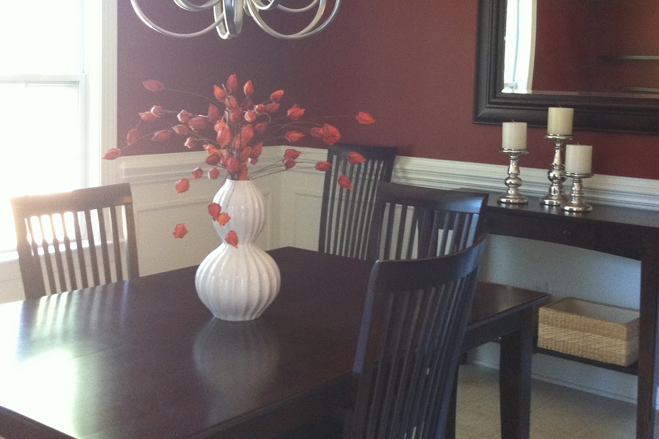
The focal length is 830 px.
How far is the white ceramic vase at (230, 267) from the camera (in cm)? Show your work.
Edges: (238, 179), (237, 320)
Physical size ≈ 37.4 cm
Apparent size = sqrt((238 - 237)^2 + (320 - 179)^2) = 141 px
Depth = focal length * physical size / apparent size = 830 * 37.4 / 141 = 220.2 cm
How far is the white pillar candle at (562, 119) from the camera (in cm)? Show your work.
Edges: (560, 107), (560, 135)
Physical size ≈ 12.0 cm
Apparent size = 135 - 107 = 28 px
Depth = focal length * physical size / apparent size = 830 * 12.0 / 28 = 355.7 cm
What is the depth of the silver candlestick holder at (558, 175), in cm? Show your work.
Edges: (559, 135), (553, 206)
Physical size ≈ 30.4 cm
Apparent size = sqrt((559 - 553)^2 + (206 - 135)^2) = 71 px
Depth = focal length * physical size / apparent size = 830 * 30.4 / 71 = 355.4 cm
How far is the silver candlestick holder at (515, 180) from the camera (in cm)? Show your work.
Edges: (514, 150), (512, 203)
Physical size ≈ 23.6 cm
Apparent size = sqrt((514 - 512)^2 + (203 - 150)^2) = 53 px
Depth = focal length * physical size / apparent size = 830 * 23.6 / 53 = 369.6 cm
